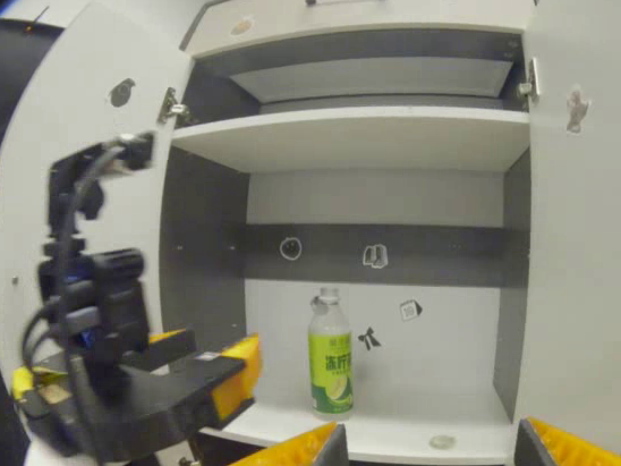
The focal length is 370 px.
[request] Tell me whether the point at pixel (441, 443) is closer to the camera than the spot at (238, 198). (yes/no)
[reply] yes
[request] How far off is the spot at (511, 28) from whoever took this picture in cm?
[reply] Estimated at 35.6 centimetres.
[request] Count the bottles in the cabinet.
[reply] One bottle
[request] Is the bottle at pixel (331, 355) at less than 24 centimetres from the camera? (yes/no)
[reply] no
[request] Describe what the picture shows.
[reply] An open white and grey cabinet holds a bottle with a green label on its lower shelf, with a black robot arm on the left and orange-tipped gripper fingers at the bottom edge.
